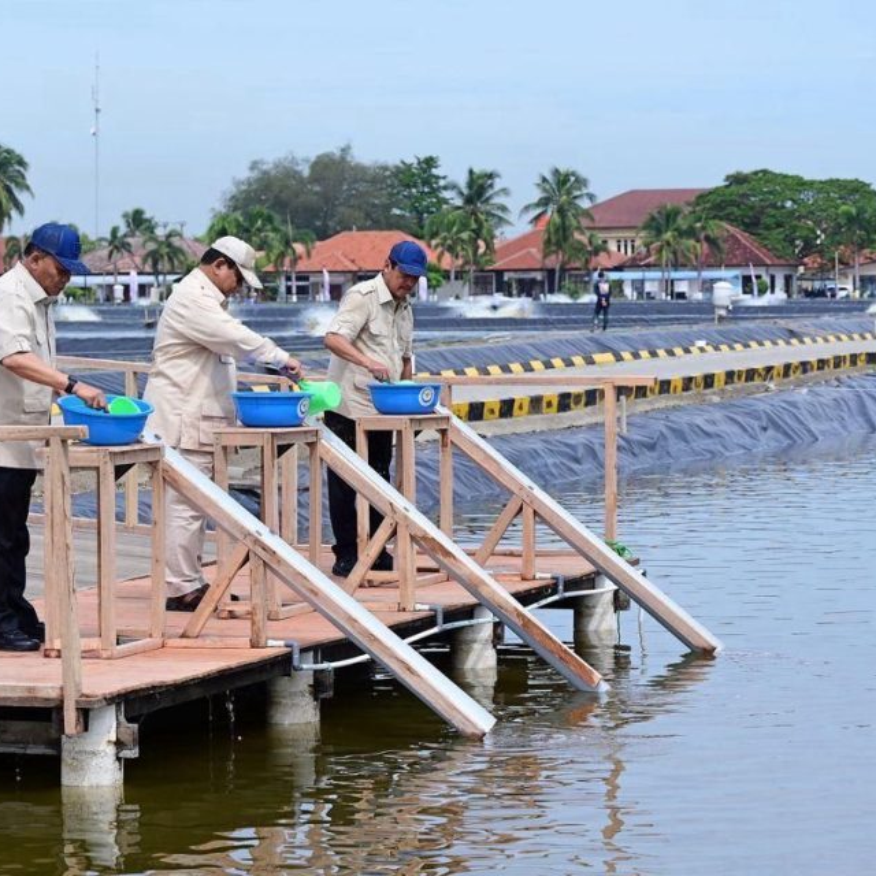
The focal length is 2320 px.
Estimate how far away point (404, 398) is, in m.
11.828
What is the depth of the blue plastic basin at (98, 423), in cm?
933.6
